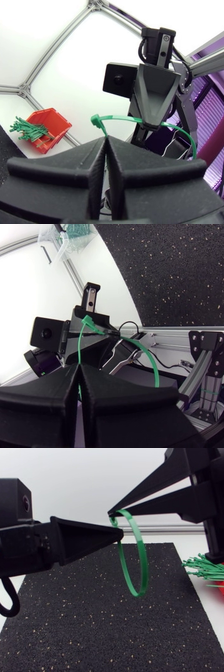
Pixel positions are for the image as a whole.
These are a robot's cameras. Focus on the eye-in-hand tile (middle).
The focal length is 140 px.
Operator: How far from the camera would you say the point at (x=149, y=278) is?
Robot: 42.8 cm, roughly.
Operator: How far away from the viewer does the point at (x=173, y=290) sit?
Robot: 38.5 cm from the camera.
Operator: I'd like to know the distance between the point at (x=20, y=269) and the point at (x=149, y=278).
Robot: Approximately 68.6 cm.
